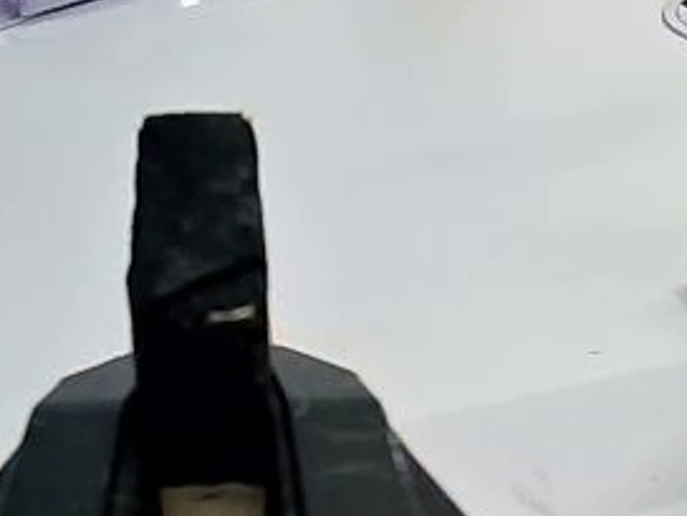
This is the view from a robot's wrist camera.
Measured from the camera, the spot at (322, 413) is 76 millimeters away.
Comparing the spot at (508, 446) and the spot at (423, 486), the more distant object is the spot at (508, 446).
The spot at (680, 239) has a depth from the camera of 243 millimeters.
The photo places the spot at (488, 345) at a depth of 215 millimeters.
The spot at (173, 264) lies at roughly 71 millimeters from the camera.
The camera sees the spot at (657, 469) at a depth of 187 millimeters.
Straight-line distance, the spot at (322, 413) to the spot at (657, 469): 136 millimeters.
